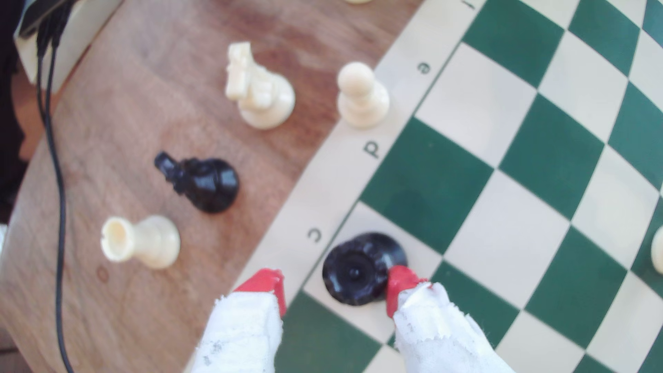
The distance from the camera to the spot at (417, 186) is 15 centimetres.
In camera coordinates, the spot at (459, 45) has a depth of 15 centimetres.
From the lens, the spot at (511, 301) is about 14 centimetres away.
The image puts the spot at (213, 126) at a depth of 16 centimetres.
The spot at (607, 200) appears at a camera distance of 14 centimetres.
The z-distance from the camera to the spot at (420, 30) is 15 centimetres.
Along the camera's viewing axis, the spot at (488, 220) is 14 centimetres out.
